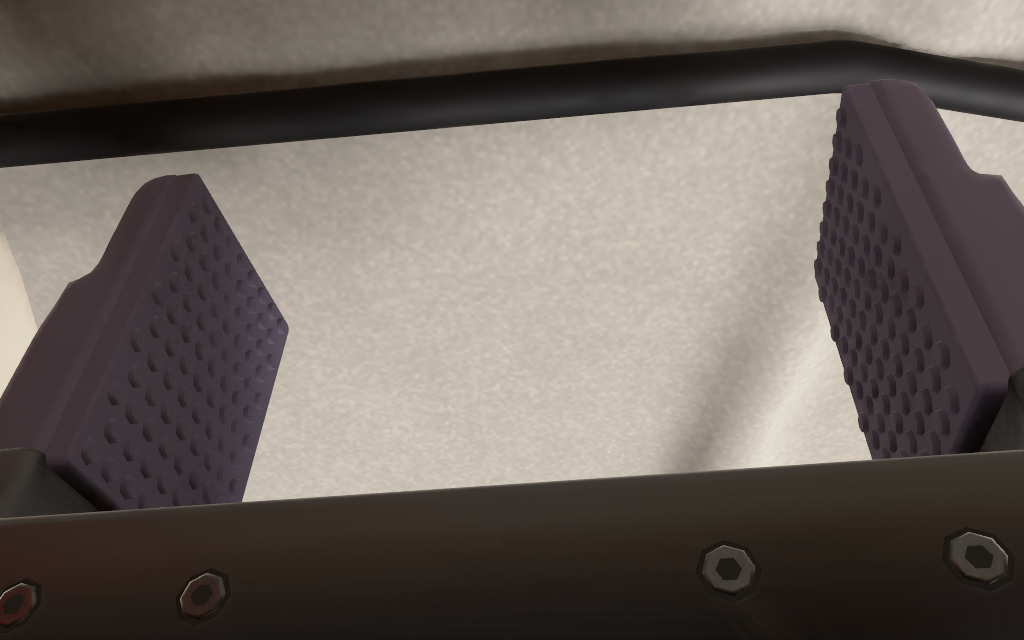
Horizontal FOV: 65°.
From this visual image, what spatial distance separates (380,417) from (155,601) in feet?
0.50

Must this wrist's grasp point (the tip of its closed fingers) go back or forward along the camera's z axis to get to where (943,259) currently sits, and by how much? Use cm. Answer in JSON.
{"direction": "back", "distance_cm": 4.4}

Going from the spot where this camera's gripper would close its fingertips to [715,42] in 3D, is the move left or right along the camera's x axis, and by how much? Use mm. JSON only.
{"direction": "right", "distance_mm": 38}

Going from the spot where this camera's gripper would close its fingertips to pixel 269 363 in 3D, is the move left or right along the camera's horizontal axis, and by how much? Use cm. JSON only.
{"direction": "left", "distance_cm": 4.4}

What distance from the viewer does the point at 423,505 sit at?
0.227 ft

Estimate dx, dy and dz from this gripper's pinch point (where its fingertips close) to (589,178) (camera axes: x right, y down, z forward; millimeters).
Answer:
(15, -15, 43)

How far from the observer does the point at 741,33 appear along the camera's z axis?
15.3 centimetres

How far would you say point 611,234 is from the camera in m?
0.18

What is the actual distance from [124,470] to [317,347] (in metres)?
0.10

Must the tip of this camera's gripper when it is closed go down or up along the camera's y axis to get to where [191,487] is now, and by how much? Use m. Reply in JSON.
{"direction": "down", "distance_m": 0.039}

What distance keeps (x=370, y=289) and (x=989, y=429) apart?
0.453ft

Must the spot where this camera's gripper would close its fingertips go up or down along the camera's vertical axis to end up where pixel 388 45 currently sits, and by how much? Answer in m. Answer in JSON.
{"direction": "up", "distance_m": 0.036}

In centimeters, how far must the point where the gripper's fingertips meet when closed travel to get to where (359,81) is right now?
5.0

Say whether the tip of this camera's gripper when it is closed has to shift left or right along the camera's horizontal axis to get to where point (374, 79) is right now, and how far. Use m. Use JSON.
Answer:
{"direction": "left", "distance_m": 0.028}

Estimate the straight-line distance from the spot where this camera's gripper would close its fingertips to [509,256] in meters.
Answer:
0.06

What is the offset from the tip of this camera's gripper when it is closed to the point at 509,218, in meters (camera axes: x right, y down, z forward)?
(-0.002, -0.007, 0.048)

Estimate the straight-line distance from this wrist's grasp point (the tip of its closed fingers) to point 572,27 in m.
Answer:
0.04

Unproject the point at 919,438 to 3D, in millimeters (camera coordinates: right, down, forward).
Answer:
(47, 14, 93)

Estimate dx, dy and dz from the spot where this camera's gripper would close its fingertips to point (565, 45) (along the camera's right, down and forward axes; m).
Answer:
(0.009, -0.037, 0.022)

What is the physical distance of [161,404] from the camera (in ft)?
0.35
